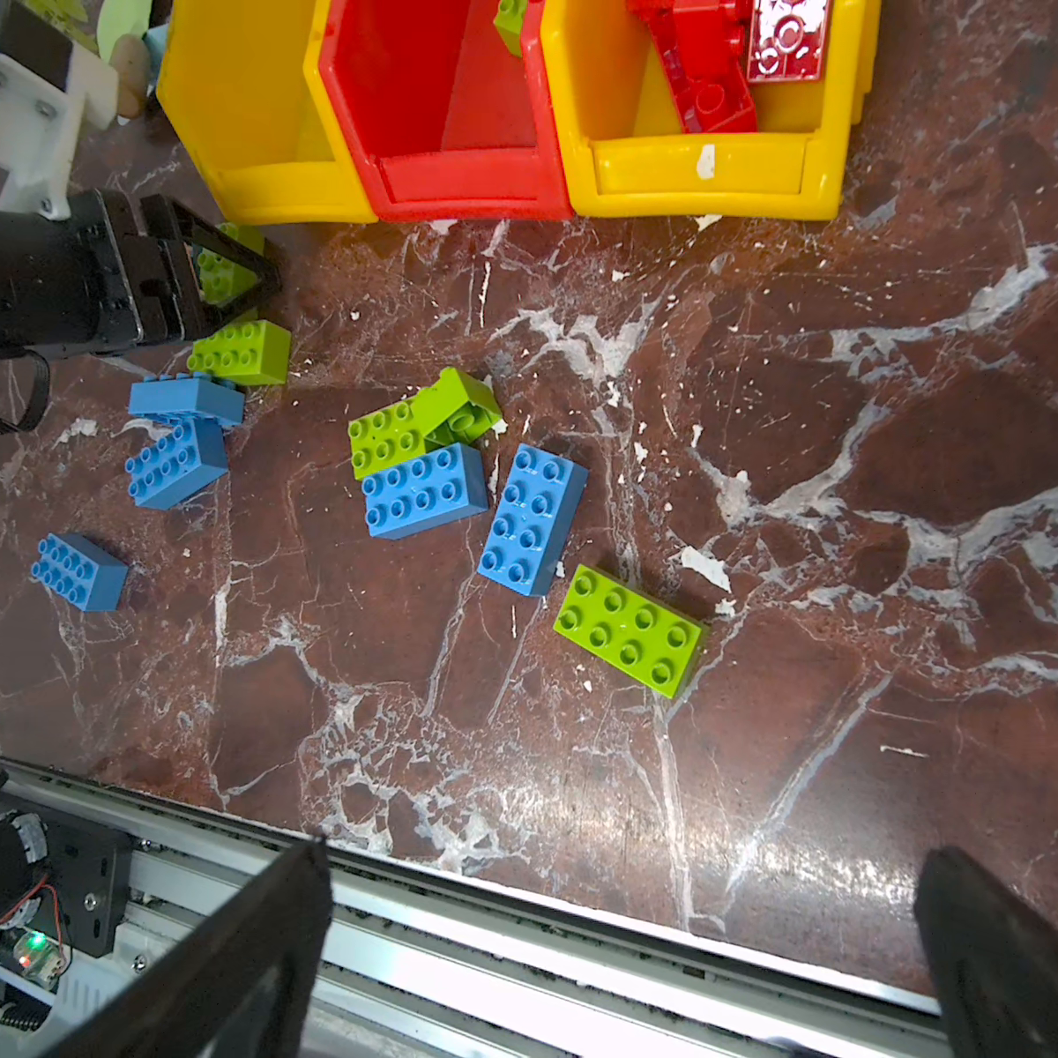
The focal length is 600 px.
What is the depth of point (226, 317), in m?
0.349
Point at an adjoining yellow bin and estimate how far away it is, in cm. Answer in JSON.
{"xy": [640, 170], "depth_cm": 25.9}
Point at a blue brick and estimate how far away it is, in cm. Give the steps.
Pixel: (546, 479)
Edges: (510, 588), (554, 455)
Size in pixels = sqrt((554 - 510)^2 + (588 - 455)^2) = 140 px
Physical size ≈ 6.3 cm
Depth = focal length * physical size / size in pixels = 600 * 6.3 / 140 = 27.0 cm
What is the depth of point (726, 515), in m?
0.272
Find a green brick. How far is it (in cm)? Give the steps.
Pixel: (611, 619)
Edges: (567, 596), (690, 665)
Size in pixels = sqrt((690 - 567)^2 + (665 - 596)^2) = 141 px
Physical size ≈ 6.3 cm
Depth = focal length * physical size / size in pixels = 600 * 6.3 / 141 = 26.8 cm
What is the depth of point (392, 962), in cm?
31.2
